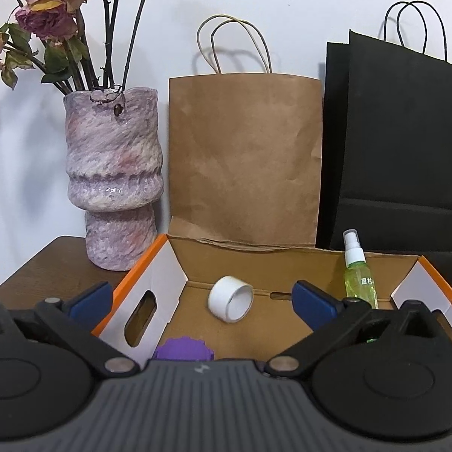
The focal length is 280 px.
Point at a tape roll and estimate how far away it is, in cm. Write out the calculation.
Pixel: (230, 298)
Endpoints: (220, 319), (240, 280)
Apparent span = √((240 − 220)² + (319 − 280)²) = 44 px
Actual span ≈ 4.6 cm
Distance from the camera = focal length × actual span ÷ apparent span = 280 × 4.6 ÷ 44 = 29.3 cm
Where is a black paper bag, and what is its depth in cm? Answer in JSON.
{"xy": [406, 133], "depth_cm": 26.3}
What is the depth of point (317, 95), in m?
0.315
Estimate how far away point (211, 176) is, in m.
0.364
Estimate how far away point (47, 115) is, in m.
0.429
